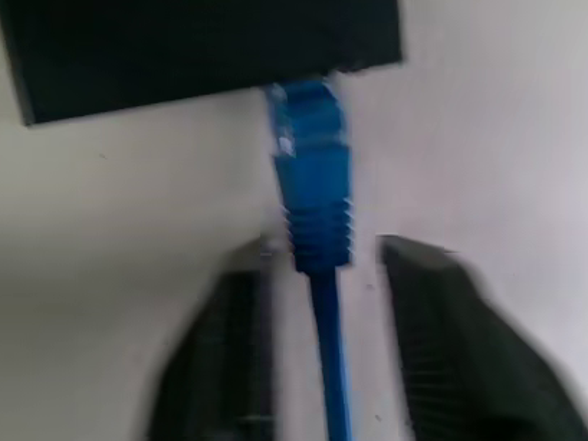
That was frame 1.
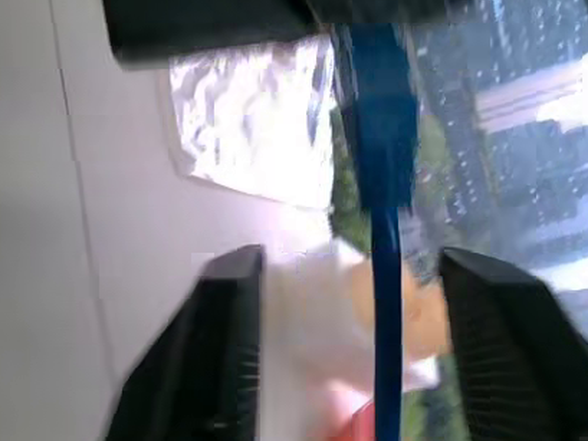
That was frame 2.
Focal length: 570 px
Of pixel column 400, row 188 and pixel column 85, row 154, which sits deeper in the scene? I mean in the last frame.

pixel column 85, row 154

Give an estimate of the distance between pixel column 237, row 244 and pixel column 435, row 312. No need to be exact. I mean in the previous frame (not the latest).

4 cm

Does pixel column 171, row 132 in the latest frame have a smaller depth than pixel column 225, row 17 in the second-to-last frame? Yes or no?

no

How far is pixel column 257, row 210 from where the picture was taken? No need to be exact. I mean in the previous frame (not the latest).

10 cm

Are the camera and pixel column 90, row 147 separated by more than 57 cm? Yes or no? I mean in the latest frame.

no

